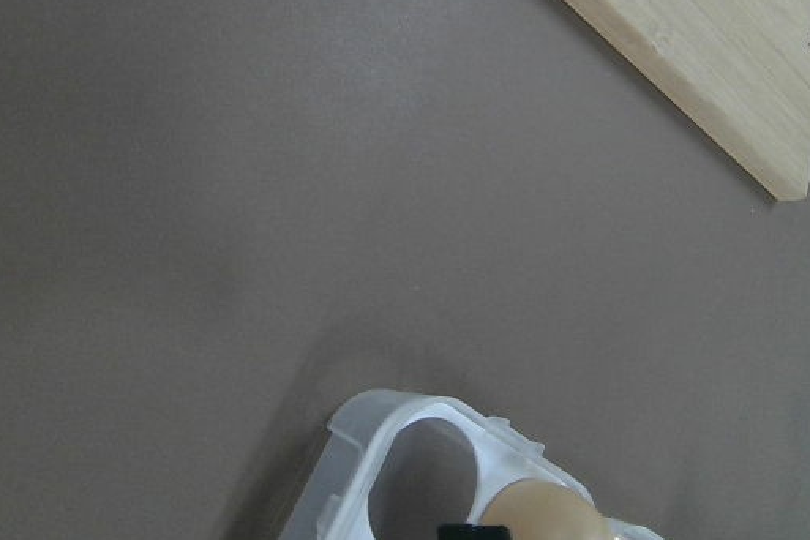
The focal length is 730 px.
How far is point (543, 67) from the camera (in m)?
0.319
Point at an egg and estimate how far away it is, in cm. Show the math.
Position in the image: (542, 513)
Edges: (483, 512), (597, 512)
Apparent span = 597 − 483 = 114 px
Actual span ≈ 3.6 cm
Depth = focal length × actual span / apparent span = 730 × 3.6 / 114 = 23.1 cm
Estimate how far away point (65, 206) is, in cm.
20.3
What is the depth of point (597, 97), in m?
0.338
